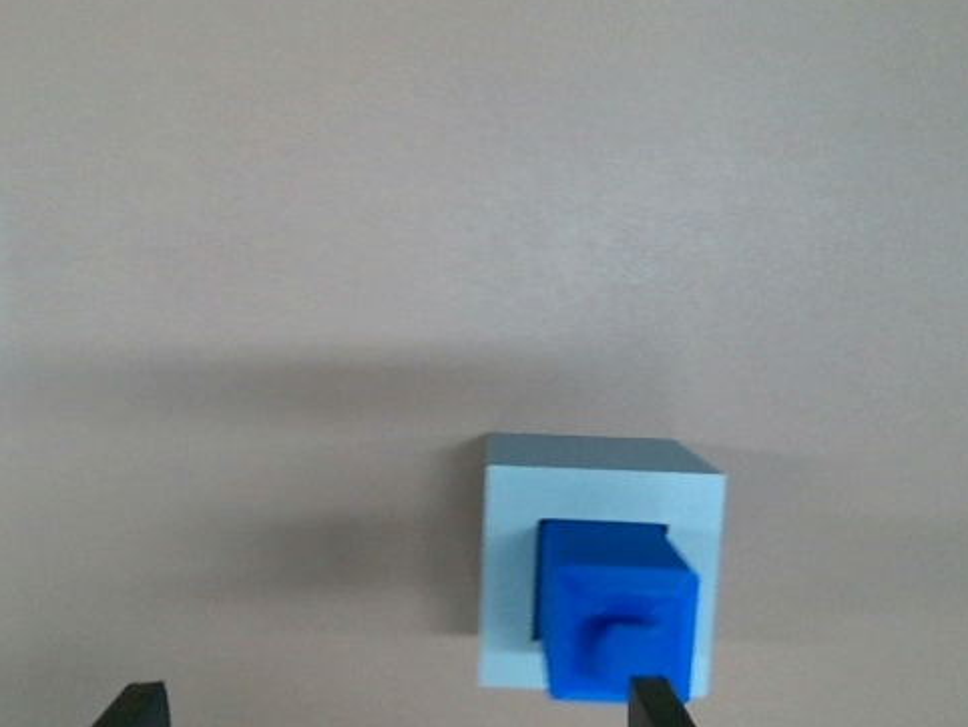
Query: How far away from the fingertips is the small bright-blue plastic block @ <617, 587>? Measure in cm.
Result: 11.1 centimeters.
